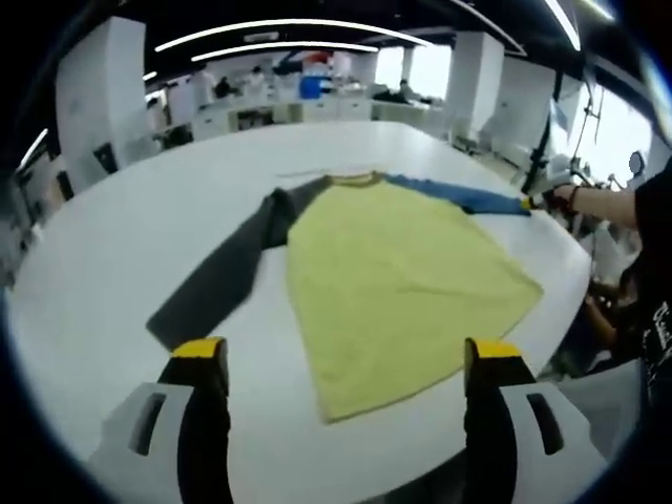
- the spot at pixel column 266, row 350 range from camera: 20.2 cm
- camera-to-grey sleeve at column 226, row 273 distance: 26.6 cm
- the spot at pixel column 288, row 83 distance from viewpoint: 182.2 cm
- depth to the spot at pixel column 200, row 205: 39.4 cm
